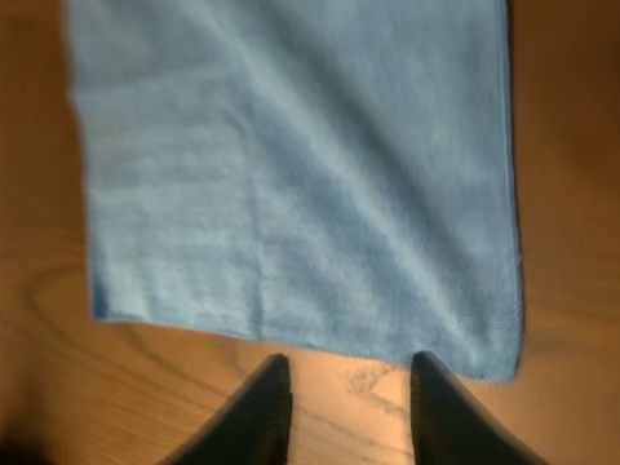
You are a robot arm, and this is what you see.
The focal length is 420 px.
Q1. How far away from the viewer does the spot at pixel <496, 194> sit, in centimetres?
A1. approx. 19.0 centimetres

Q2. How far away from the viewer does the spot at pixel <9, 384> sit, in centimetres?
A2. approx. 40.3 centimetres

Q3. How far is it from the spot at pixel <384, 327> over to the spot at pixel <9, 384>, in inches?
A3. approx. 14.6 inches

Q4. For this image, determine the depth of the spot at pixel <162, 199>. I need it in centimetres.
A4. approx. 28.8 centimetres

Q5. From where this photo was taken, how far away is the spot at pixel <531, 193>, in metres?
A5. approx. 0.183 metres

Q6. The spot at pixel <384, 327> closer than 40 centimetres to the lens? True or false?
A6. true

